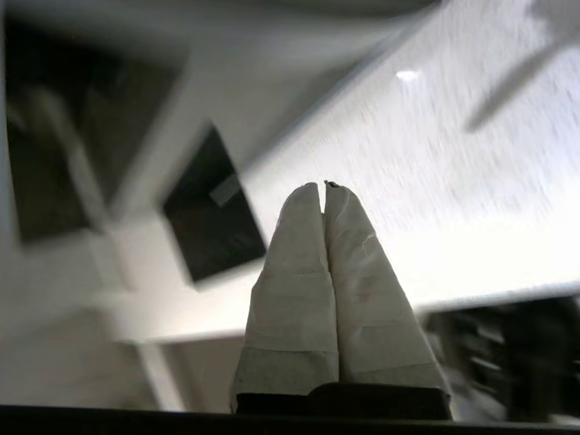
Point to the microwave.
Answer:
(59, 121)

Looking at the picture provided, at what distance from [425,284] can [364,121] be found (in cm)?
16.4

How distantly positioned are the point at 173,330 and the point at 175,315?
6.5cm

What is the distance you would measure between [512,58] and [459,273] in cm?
17.3

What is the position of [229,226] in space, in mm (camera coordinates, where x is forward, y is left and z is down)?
(597, 94, 14)

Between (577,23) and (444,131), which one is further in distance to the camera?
(444,131)

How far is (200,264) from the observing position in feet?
2.351

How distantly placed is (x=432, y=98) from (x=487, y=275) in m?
0.151

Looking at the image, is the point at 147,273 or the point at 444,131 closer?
the point at 444,131

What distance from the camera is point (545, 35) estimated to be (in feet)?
0.816

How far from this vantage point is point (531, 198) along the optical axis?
28.1 centimetres

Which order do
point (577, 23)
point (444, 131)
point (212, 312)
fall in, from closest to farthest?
1. point (577, 23)
2. point (444, 131)
3. point (212, 312)

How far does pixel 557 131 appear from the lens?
0.258 metres

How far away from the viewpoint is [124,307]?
1.231m

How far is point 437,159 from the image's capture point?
0.325m

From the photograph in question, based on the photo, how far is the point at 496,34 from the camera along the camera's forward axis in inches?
10.56

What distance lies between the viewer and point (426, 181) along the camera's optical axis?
338 millimetres

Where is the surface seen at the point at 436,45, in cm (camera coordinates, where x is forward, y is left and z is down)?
(30.0, -11.2, -13.2)
